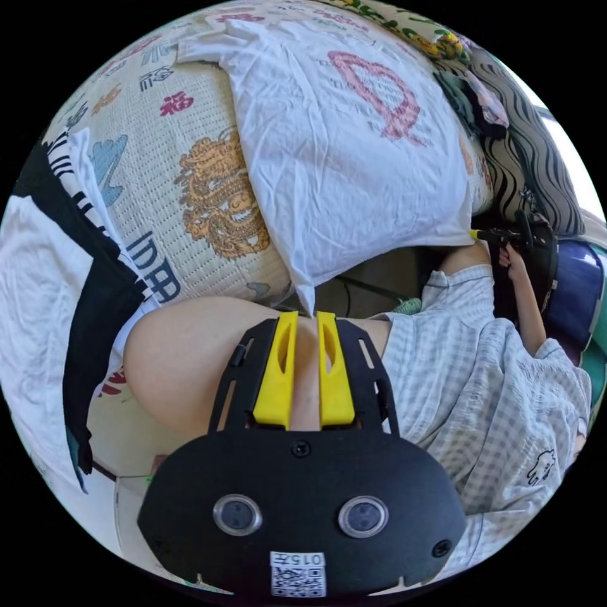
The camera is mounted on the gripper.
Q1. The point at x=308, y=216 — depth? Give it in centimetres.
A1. 23.2cm.

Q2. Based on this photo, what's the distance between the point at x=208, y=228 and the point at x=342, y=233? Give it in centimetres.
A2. 19.4cm.

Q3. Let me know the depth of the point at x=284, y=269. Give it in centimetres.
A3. 25.8cm.

